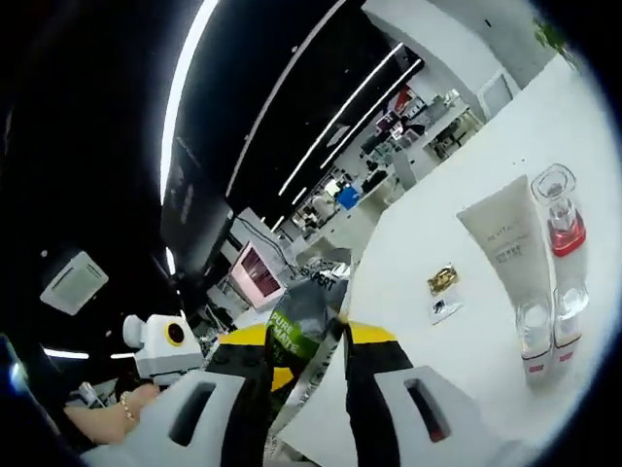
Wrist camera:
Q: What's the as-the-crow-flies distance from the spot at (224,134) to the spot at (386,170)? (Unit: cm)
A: It's about 230.7cm.
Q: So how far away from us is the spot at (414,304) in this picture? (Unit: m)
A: The spot at (414,304) sits about 0.356m away.
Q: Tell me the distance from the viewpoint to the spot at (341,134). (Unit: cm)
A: Its depth is about 530.8cm.
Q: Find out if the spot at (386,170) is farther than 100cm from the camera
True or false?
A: True
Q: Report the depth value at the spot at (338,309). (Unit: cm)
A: Roughly 10.0cm.
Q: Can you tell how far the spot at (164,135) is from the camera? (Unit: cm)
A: Somewhere near 138.0cm.
